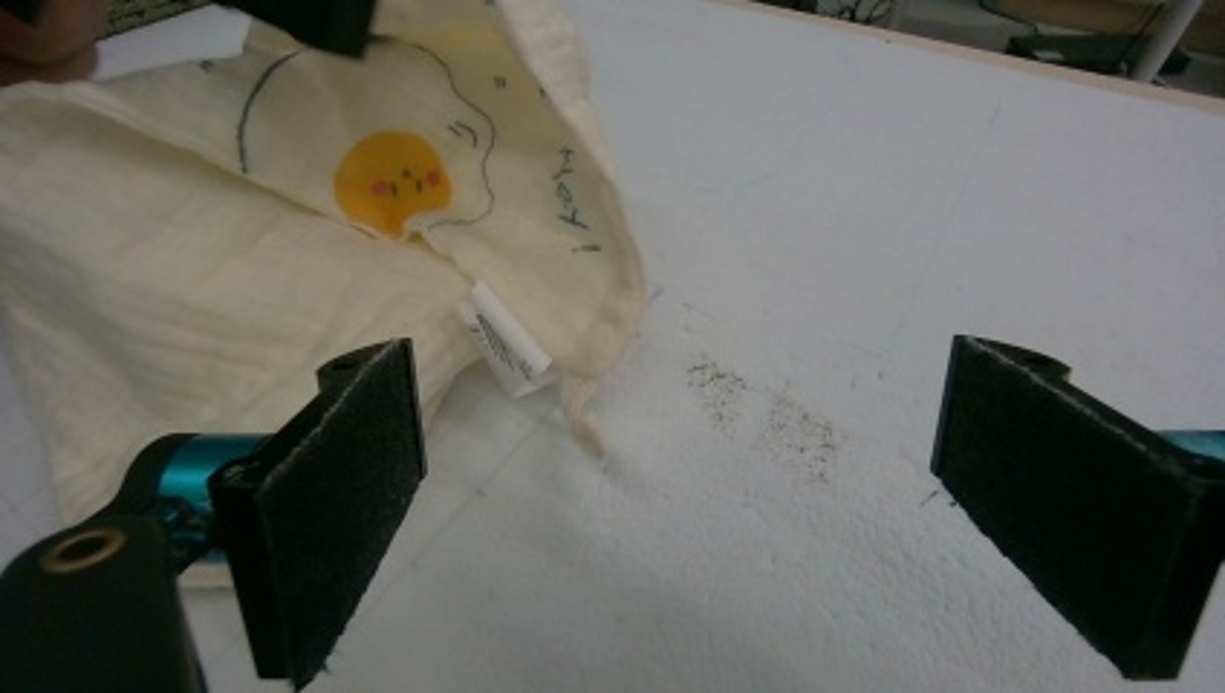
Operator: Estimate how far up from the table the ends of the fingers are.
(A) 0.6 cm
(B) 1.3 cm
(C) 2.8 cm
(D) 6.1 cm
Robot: D
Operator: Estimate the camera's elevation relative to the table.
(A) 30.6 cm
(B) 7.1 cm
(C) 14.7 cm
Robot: C
